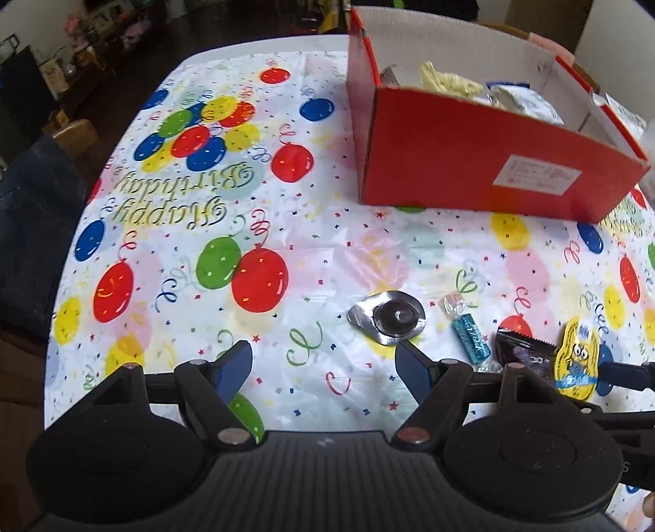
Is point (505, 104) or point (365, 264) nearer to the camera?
point (365, 264)

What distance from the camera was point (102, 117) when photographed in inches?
61.75

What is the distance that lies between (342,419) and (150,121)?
1.288 ft

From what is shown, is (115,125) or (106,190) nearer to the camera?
(106,190)

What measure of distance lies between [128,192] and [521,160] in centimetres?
34.7

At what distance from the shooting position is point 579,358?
0.168 meters

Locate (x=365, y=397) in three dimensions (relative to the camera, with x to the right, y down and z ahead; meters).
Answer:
(0.026, 0.076, 0.176)

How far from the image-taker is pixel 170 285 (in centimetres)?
21.0

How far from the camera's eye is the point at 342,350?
0.189 meters

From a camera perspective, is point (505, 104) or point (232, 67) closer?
point (505, 104)

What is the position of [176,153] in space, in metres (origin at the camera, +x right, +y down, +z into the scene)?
(-0.154, -0.124, 0.276)

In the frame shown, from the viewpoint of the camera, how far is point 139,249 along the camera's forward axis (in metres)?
0.224

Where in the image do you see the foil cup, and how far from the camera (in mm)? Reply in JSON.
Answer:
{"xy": [387, 318], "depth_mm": 193}

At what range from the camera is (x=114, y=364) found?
0.594 feet

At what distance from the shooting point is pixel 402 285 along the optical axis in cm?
20.8

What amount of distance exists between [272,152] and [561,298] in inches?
11.46

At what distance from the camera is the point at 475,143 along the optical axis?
0.555 ft

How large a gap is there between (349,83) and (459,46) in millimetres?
151
